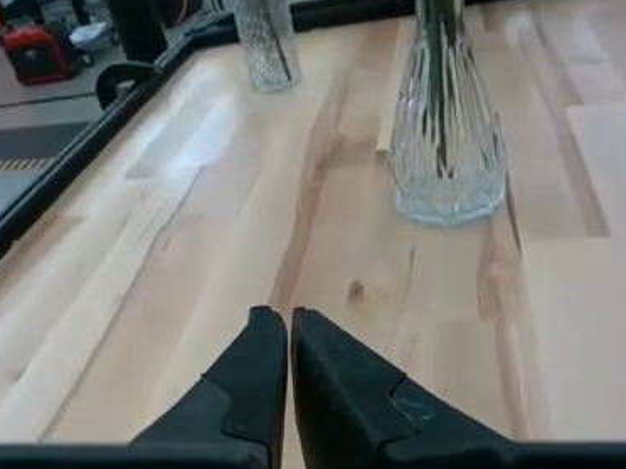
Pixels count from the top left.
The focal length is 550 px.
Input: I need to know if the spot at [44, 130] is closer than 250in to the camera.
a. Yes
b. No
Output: a
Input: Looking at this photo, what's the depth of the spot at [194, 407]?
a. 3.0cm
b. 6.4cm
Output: b
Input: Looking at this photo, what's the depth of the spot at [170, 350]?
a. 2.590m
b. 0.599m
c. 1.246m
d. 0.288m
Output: d
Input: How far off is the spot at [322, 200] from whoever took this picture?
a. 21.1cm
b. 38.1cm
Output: b
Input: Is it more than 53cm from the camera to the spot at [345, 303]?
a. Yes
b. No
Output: b
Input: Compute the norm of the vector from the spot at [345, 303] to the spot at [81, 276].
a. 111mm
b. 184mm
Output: b
